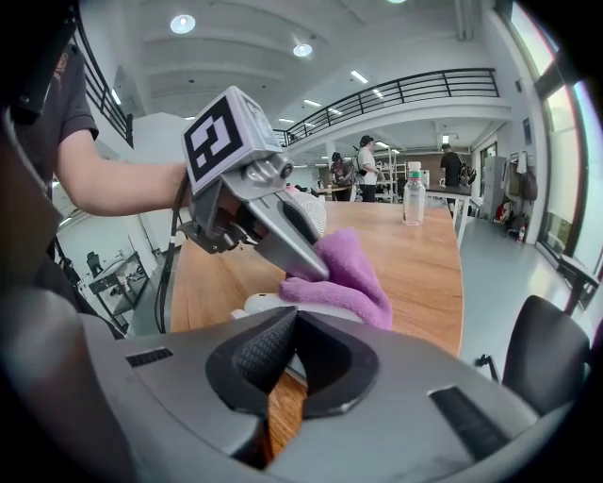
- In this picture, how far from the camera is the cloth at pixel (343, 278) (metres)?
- 0.128 m
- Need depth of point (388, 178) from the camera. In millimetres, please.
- 3392 mm
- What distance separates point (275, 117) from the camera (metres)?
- 4.295 m
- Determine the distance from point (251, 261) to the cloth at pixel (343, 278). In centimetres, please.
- 27.9 cm
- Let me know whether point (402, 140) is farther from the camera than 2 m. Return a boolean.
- true
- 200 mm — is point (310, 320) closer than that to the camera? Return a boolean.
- true
